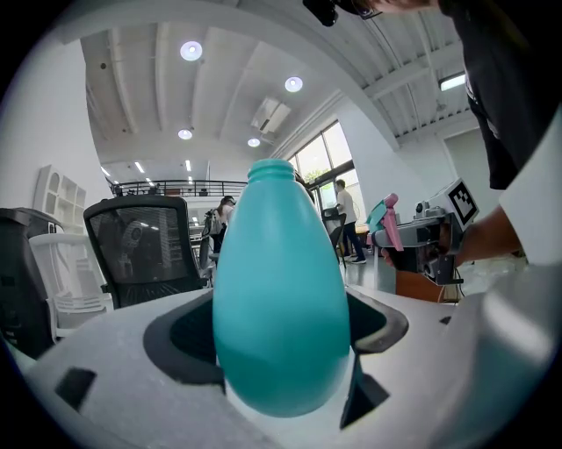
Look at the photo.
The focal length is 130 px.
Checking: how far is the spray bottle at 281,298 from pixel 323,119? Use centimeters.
Looks like 547.8 centimeters.
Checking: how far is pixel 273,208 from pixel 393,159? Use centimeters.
Looks like 400.3 centimeters.
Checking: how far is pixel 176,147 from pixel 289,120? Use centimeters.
Looks like 475.6 centimeters.
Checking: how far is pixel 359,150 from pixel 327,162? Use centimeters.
Looks like 152.0 centimeters.
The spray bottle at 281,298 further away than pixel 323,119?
no
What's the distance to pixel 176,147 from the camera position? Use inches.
Pixel 176,147 sits about 163.3 inches away.
